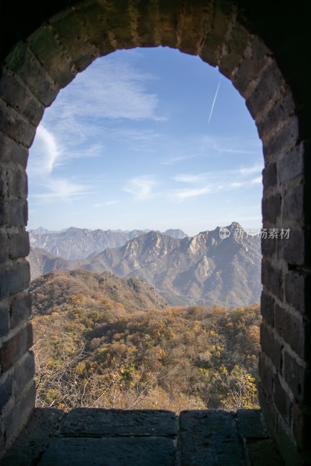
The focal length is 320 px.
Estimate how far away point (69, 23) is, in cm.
95.2
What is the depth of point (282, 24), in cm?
91.9
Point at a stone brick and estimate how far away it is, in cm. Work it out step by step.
Location: (119, 423)
Edges: (63, 423), (176, 424)
Size in pixels = sqrt((176 - 63)^2 + (424 - 423)^2) = 113 px
Real size ≈ 37.0 cm
Distance = focal length * real size / size in pixels = 320 * 37.0 / 113 = 104.8 cm
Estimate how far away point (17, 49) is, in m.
0.932
